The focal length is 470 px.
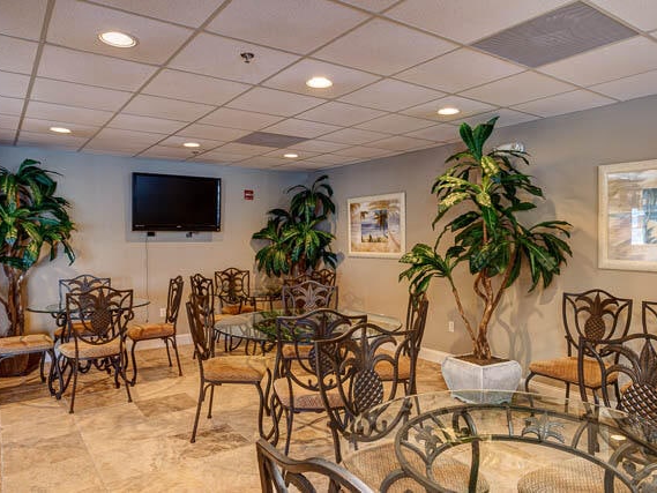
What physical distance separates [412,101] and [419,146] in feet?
5.82

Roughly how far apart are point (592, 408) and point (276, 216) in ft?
17.7

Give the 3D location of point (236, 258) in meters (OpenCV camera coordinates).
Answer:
(-1.34, 0.17, 6.89)

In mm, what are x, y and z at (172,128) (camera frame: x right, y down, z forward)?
(-1439, -1087, 4395)

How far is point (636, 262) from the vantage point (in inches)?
140

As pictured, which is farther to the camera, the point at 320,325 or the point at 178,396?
the point at 178,396

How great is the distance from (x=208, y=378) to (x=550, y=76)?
304 centimetres

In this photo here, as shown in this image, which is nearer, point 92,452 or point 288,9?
point 288,9

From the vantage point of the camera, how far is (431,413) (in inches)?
91.4

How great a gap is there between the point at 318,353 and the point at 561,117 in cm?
302

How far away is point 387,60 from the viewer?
8.93 feet

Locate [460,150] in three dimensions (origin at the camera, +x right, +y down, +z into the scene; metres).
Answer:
(1.41, -1.02, 5.05)

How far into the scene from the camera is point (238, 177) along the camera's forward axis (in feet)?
22.6

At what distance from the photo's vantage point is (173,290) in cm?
548

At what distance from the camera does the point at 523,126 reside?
425 cm

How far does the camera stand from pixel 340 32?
7.70 ft

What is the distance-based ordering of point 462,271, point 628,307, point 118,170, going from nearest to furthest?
point 628,307 < point 462,271 < point 118,170

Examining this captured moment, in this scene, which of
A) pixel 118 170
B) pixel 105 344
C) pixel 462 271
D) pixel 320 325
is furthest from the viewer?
pixel 118 170

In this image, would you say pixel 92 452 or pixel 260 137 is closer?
pixel 92 452

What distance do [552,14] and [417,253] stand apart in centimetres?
232

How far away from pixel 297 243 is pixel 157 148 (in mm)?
2121

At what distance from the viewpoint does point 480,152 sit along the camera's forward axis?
3869 millimetres

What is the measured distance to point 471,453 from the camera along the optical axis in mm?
2155
